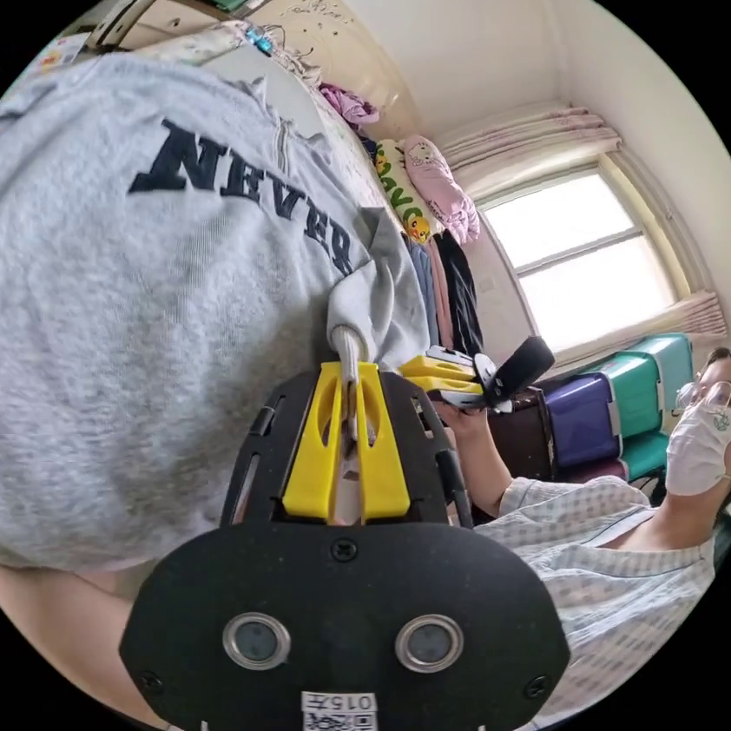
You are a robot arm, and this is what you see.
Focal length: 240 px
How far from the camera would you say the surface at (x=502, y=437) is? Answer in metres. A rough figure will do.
The surface at (x=502, y=437) sits about 0.97 m away.
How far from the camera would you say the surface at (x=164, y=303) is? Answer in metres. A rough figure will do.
The surface at (x=164, y=303) sits about 0.10 m away.
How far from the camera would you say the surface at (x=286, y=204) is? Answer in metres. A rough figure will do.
The surface at (x=286, y=204) sits about 0.24 m away.
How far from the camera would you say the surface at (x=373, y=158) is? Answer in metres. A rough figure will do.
The surface at (x=373, y=158) sits about 1.32 m away.
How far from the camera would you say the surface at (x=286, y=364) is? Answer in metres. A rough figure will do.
The surface at (x=286, y=364) sits about 0.18 m away.
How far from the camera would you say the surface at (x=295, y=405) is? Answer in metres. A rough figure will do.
The surface at (x=295, y=405) sits about 0.09 m away.
